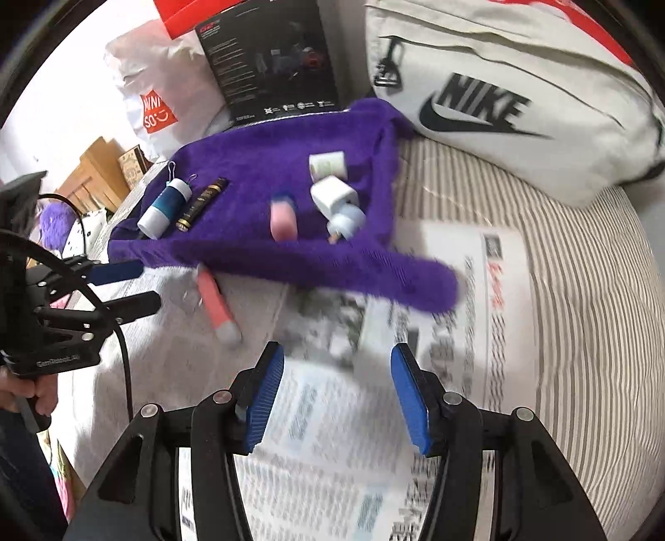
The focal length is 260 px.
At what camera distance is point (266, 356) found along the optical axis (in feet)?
0.34

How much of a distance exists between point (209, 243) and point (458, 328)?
0.18 metres

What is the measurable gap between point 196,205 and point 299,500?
292 millimetres

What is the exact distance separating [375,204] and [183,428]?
16.3 centimetres

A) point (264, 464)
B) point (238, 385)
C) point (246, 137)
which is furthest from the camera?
point (246, 137)

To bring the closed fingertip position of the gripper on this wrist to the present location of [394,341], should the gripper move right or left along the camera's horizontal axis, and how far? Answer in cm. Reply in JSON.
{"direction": "right", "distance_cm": 3.4}

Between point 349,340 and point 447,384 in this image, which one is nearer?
point 447,384

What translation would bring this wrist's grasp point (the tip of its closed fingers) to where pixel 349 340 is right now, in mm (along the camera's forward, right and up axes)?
(29, 6, 1)

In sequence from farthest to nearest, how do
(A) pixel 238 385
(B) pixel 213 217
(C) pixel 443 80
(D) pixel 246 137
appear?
(D) pixel 246 137 → (B) pixel 213 217 → (C) pixel 443 80 → (A) pixel 238 385

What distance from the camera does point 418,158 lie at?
242 mm

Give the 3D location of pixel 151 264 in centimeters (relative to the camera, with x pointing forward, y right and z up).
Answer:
(22.9, -20.7, 2.1)

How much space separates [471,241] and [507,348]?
8.2 cm

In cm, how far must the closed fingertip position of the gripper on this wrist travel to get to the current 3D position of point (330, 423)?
4.4

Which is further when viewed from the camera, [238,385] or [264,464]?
[264,464]

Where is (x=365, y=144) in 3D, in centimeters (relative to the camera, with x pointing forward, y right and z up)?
(25.0, 3.1, 15.2)

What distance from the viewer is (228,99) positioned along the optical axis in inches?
13.37

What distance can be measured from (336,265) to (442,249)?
0.08 metres

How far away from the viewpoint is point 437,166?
23.0 cm

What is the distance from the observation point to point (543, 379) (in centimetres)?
11.6

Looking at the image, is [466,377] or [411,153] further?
[411,153]

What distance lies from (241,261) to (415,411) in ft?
0.51

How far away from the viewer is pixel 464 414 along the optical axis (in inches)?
2.58

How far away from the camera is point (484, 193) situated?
7.97 inches

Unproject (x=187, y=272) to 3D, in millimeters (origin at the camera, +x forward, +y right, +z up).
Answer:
(219, -147, 11)

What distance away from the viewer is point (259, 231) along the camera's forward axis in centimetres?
21.8

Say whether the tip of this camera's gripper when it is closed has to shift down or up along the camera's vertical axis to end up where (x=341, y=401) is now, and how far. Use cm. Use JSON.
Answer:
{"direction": "down", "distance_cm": 3.2}

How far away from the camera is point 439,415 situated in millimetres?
69
